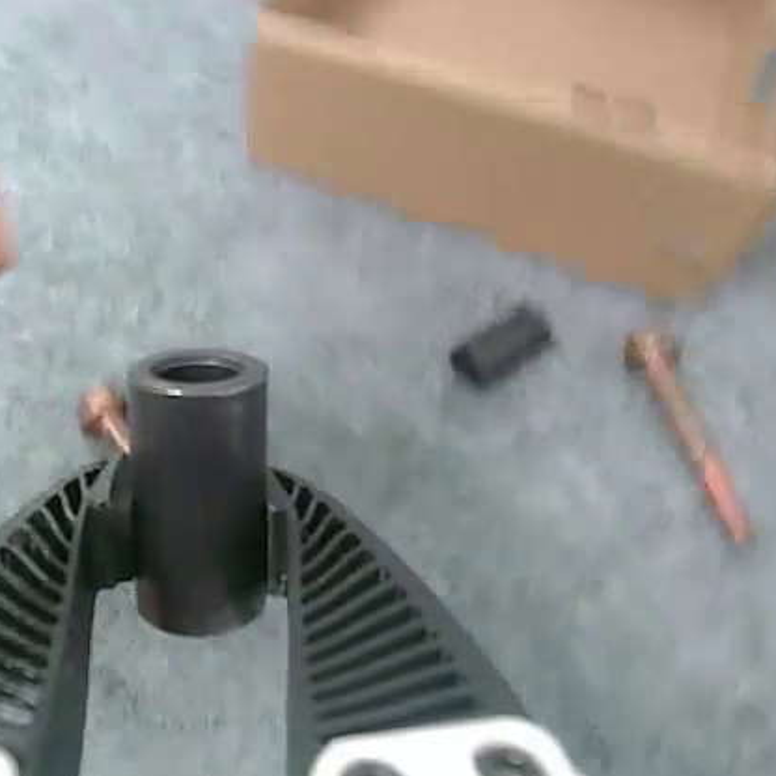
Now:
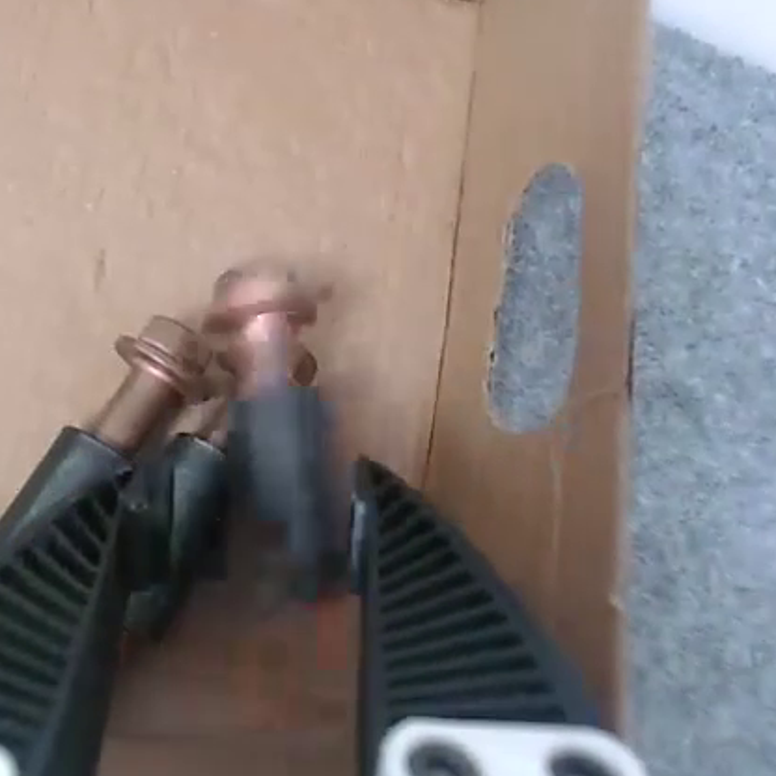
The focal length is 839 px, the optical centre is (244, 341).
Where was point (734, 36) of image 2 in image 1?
out of view
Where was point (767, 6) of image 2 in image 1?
out of view
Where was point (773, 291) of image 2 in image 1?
out of view
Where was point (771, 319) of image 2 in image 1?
out of view
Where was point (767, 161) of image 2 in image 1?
out of view
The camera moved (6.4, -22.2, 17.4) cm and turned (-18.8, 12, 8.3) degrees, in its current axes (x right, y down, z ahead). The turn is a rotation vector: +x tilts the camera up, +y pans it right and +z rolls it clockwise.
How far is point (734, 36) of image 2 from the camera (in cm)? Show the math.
Match in image 1: out of view, so can't triangulate
Estimated depth: about 21.4 cm
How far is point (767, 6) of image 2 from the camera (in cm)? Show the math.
Match in image 1: out of view, so can't triangulate
Estimated depth: about 21.3 cm
